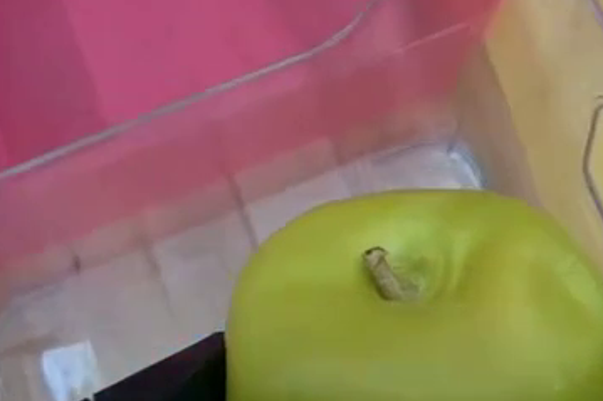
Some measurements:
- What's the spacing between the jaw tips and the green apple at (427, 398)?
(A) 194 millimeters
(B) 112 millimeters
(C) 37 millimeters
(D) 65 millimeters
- C
